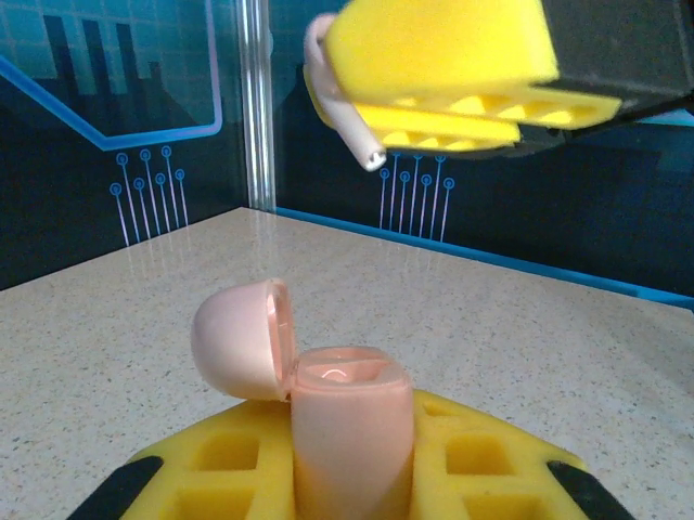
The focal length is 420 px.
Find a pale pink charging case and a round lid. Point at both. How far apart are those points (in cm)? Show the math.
Pale pink charging case: at (349, 434), depth ≈ 5.9 cm
Round lid: at (241, 339), depth ≈ 6.4 cm
Offset across the image ≈ 2.1 cm
Depth offset = 6.4 - 5.9 = 0.5 cm
Total distance = sqrt(offset across the image^2 + depth offset^2) = sqrt(2.1^2 + 0.5^2) = 2.2 cm
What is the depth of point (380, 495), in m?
0.060
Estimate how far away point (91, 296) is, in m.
0.484
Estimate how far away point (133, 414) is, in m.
0.322
